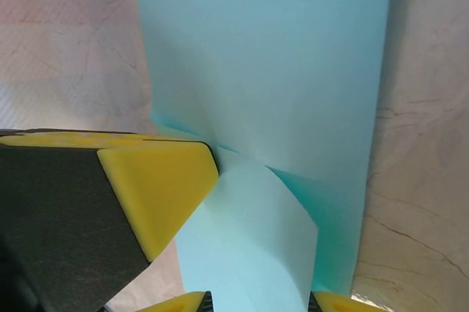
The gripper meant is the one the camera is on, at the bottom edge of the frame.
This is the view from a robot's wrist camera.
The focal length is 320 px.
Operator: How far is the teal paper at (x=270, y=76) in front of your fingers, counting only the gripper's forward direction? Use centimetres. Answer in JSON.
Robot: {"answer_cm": 2.5}
